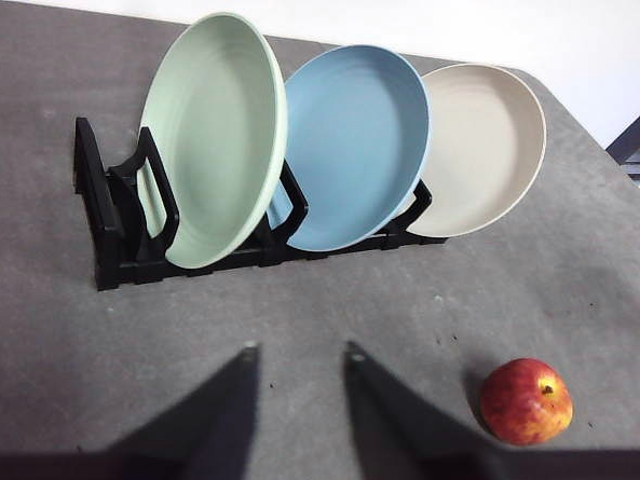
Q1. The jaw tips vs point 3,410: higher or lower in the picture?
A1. higher

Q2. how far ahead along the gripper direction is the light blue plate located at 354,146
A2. about 0.364 m

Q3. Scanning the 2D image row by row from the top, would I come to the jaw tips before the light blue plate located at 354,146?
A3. no

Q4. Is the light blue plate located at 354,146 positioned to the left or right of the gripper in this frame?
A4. right

